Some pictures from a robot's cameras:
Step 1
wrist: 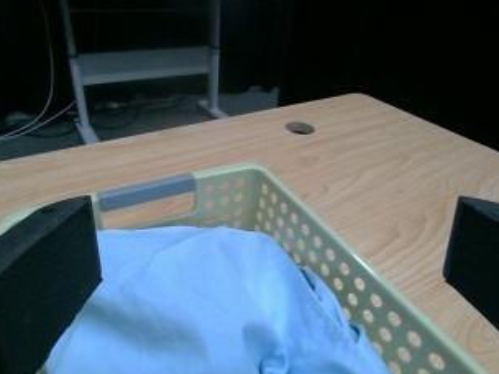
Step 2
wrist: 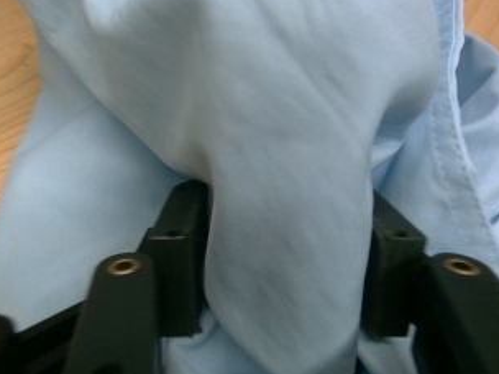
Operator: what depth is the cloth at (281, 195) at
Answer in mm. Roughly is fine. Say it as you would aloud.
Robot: Sixty-nine millimetres
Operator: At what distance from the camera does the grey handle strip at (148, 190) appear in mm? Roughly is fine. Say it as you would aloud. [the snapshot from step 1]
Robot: Two hundred seventy-nine millimetres
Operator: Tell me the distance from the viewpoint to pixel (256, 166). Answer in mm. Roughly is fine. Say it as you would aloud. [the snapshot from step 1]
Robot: Three hundred twenty-five millimetres
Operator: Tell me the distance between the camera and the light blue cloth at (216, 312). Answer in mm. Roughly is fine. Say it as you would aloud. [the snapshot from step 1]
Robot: One hundred ninety-one millimetres
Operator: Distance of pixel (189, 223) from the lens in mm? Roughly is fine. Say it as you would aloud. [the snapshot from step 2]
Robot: Seventy-seven millimetres
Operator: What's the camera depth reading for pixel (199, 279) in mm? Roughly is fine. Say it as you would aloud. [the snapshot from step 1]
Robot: Two hundred eight millimetres
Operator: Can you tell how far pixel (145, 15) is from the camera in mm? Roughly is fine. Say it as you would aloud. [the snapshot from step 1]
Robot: One thousand seven hundred sixty-two millimetres
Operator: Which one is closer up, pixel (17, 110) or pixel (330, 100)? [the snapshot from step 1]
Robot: Pixel (330, 100)
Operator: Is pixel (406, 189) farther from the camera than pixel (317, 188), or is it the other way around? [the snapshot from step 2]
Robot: Pixel (406, 189)
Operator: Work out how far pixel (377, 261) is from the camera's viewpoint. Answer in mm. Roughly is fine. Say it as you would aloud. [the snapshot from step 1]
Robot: Three hundred fifty-five millimetres
